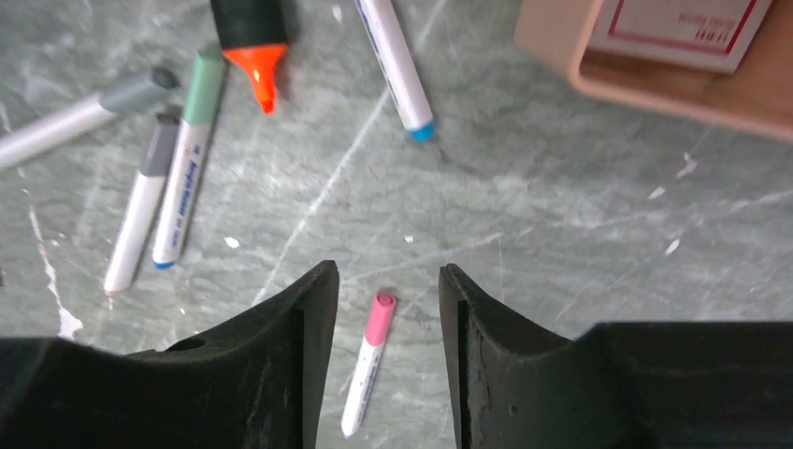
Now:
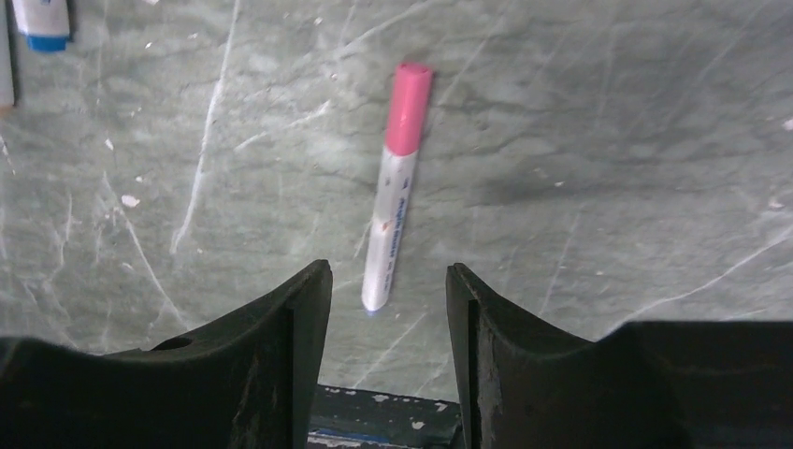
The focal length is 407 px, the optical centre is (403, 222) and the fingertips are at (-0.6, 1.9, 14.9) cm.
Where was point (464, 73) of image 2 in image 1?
[416, 301]
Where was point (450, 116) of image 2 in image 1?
[407, 321]
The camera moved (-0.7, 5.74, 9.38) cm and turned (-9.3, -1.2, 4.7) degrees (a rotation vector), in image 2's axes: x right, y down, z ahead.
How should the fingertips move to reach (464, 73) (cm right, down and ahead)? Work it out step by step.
Match in image 1: (416, 301)
Lens distortion: small
Without the rotation = (416, 301) rotated by (9.3, 1.2, -4.7) degrees = (428, 232)
Disparity in y = 232 − 73 = 159 px
Pixels from centre = 232 − 222 = 10 px
Depth = (focal length × move down − pixels from centre × move ahead) / disparity = (407 × 5.74 − 10 × 9.38) / 159 = (2336.18 − 93.8) / 159 = 2242.38 / 159 = 14.1 cm
Right of the camera = (x − centre x) × depth / focal length = (464 − 403) × 14.1 / 407 = 2.1 cm
Down from the camera = (y − centre y) × depth / focal length = (73 − 222) × 14.1 / 407 = -5.2 cm
From the fingertips = (right, down, depth) − fingertips = (2.1, -5.2, 14.1) − (-0.6, 1.9, 14.9) = (2.7, -7.1, -0.8) cm
Would the fingertips close on that exact spot? no
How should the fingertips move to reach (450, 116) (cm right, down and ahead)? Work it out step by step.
Match in image 1: (407, 321)
Lens distortion: small
Without the rotation = (407, 321) rotated by (9.3, 1.2, -4.7) degrees = (421, 252)
Disparity in y = 252 − 116 = 136 px
Pixels from centre = 252 − 222 = 30 px
Depth = (focal length × move down − pixels from centre × move ahead) / disparity = (407 × 5.74 − 30 × 9.38) / 136 = (2336.18 − 281.4) / 136 = 2054.78 / 136 = 15.1 cm
Right of the camera = (x − centre x) × depth / focal length = (450 − 403) × 15.1 / 407 = 1.7 cm
Down from the camera = (y − centre y) × depth / focal length = (116 − 222) × 15.1 / 407 = -3.9 cm
From the fingertips = (right, down, depth) − fingertips = (1.7, -3.9, 15.1) − (-0.6, 1.9, 14.9) = (2.3, -5.8, 0.2) cm
Would the fingertips close on that exact spot? no
